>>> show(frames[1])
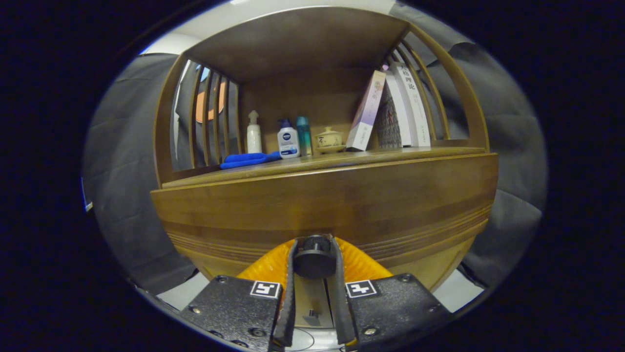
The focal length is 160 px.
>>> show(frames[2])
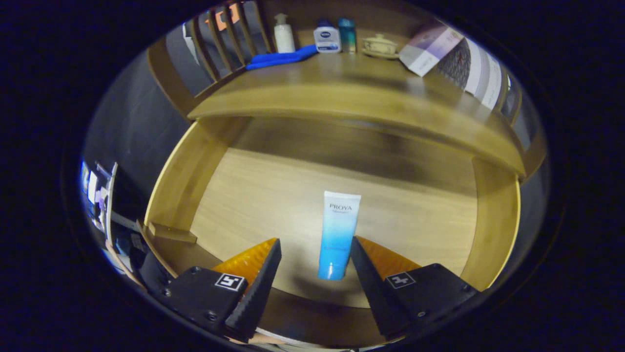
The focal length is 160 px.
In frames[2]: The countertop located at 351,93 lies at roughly 13.2 cm from the camera.
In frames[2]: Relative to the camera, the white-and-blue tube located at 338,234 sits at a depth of 16.5 cm.
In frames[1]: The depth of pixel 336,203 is 14.3 cm.
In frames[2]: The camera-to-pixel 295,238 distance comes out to 19.0 cm.
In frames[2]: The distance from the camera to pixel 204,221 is 21.2 cm.
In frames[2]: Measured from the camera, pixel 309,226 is 19.6 cm away.
